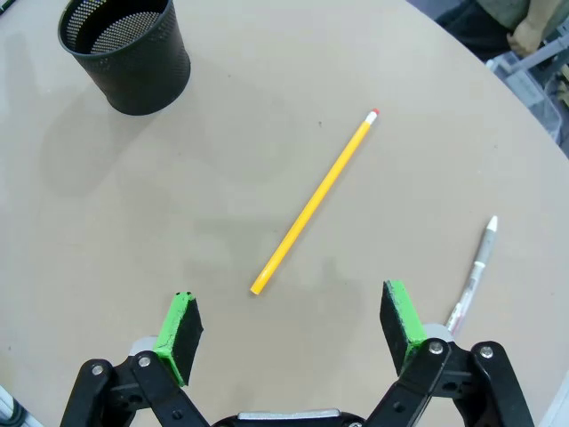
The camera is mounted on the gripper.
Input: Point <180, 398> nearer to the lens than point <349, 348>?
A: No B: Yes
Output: B
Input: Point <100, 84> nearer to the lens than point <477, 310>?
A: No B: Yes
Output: B
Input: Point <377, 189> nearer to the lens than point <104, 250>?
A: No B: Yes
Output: A
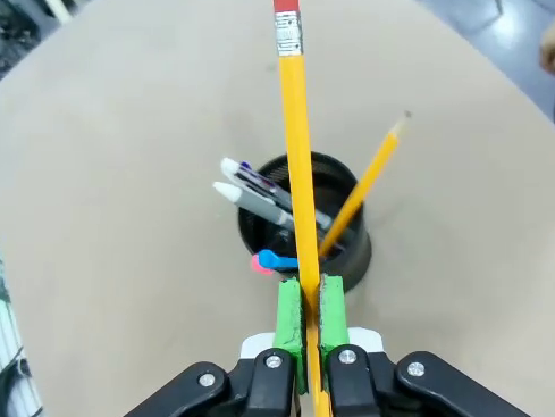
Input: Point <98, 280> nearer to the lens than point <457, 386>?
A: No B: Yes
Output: A
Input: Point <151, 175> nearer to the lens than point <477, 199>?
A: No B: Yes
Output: A
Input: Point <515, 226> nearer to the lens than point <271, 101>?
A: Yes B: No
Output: A
